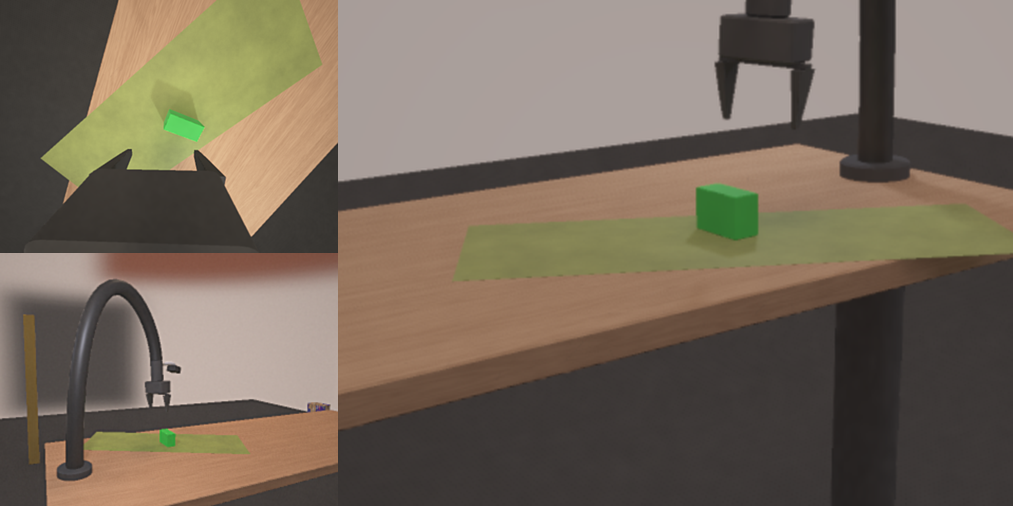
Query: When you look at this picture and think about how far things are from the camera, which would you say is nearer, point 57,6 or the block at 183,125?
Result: The block at 183,125
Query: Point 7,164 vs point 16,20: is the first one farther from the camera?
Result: Yes
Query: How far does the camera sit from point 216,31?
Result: 21.1 centimeters
